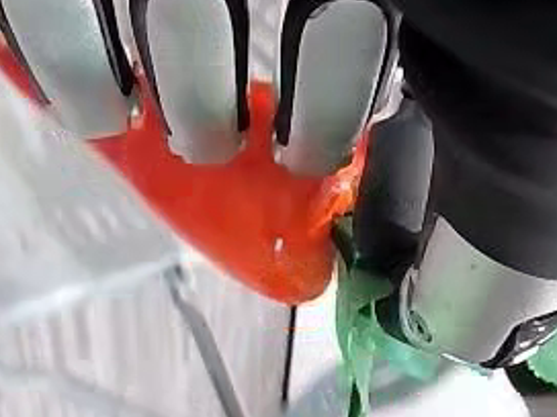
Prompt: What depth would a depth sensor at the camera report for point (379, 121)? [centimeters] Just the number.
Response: 12.7

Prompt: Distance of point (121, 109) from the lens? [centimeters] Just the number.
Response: 10.9

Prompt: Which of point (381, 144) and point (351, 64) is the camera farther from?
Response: point (381, 144)

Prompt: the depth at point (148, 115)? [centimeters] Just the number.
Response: 15.6

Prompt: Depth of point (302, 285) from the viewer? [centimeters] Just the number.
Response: 15.1

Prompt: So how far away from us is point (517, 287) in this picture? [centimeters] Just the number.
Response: 8.1

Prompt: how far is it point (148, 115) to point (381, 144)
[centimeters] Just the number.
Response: 6.3

